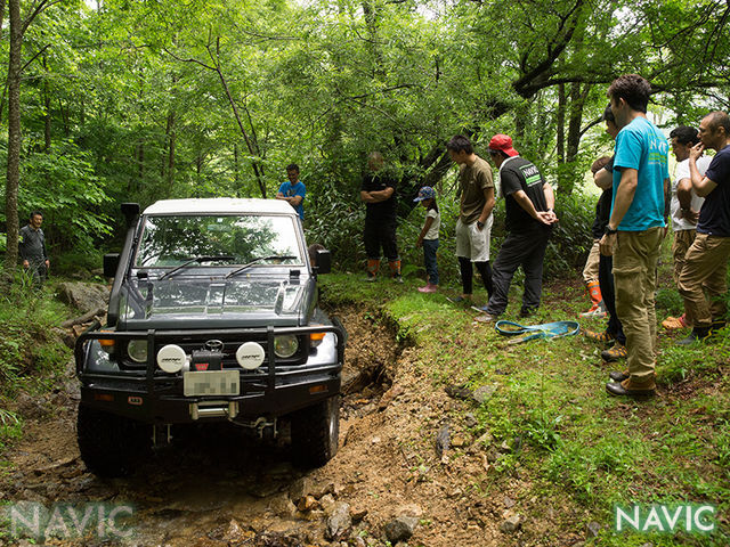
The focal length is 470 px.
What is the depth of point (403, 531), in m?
2.611
